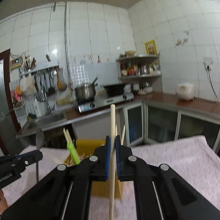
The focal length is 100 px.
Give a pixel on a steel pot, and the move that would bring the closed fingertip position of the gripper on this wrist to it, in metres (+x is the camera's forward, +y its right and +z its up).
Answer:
[85,92], offset (0.997, -0.272, 0.232)

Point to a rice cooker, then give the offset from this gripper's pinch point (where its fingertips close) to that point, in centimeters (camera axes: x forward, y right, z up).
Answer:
(185,91), offset (80.9, 84.1, 24.8)

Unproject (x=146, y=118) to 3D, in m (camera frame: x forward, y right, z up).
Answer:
(1.356, 0.493, -0.111)

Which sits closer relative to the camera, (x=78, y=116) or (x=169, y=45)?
(x=78, y=116)

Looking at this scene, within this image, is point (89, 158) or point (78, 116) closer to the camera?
point (89, 158)

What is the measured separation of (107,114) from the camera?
116.7 centimetres

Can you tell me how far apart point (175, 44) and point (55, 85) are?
5.995 ft

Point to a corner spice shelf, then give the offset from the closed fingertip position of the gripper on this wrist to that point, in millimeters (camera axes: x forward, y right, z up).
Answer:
(139, 68), offset (1490, 488, 753)

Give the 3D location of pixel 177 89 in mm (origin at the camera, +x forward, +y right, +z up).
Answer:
(1031, 799, 244)

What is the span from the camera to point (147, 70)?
1.512 m

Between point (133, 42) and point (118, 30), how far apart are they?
15.90 inches

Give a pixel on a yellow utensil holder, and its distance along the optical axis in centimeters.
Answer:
(88, 145), 26.9 centimeters

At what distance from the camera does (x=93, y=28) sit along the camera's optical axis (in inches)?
52.68

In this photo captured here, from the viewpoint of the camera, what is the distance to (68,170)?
0.216ft

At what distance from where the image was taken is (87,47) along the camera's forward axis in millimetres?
1383

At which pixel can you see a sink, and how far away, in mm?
[49,118], 1062 mm

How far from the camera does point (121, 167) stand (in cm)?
7.2

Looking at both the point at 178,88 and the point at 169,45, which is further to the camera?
the point at 169,45

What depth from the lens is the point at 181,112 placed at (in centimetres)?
85.6

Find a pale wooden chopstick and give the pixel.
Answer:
(112,118)

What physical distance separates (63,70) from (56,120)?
0.730m

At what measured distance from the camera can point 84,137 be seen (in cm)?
106.4

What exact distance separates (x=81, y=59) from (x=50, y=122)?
3.309ft
